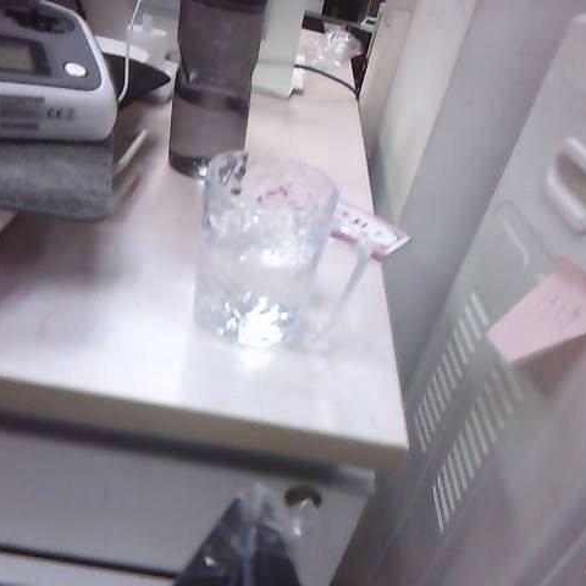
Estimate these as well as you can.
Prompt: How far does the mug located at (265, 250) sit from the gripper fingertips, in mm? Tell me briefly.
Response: Estimated at 226 mm.

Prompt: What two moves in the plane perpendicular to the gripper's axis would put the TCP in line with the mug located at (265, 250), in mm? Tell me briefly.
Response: Shift 12 mm to the left and 50 mm down.

